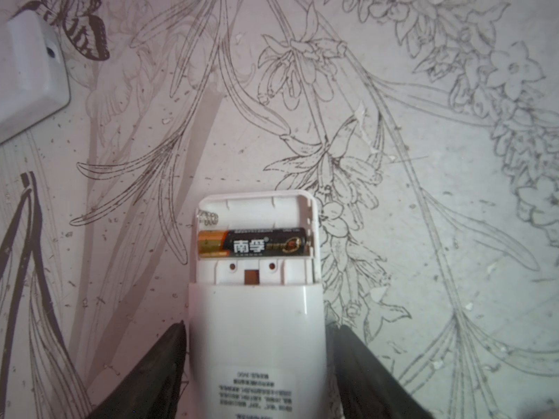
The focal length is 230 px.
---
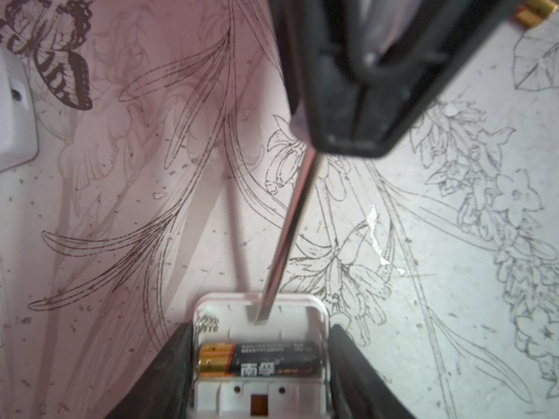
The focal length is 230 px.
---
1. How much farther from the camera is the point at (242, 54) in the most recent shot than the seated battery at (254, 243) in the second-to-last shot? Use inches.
0.9 inches
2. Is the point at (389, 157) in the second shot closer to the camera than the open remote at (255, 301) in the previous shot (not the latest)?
No
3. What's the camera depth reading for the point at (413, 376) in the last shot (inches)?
~4.0 inches
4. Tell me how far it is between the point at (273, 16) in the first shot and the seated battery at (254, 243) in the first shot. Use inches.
~4.3 inches
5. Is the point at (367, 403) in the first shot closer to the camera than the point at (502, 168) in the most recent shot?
Yes
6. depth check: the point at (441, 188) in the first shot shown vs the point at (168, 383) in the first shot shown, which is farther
The point at (441, 188) in the first shot shown
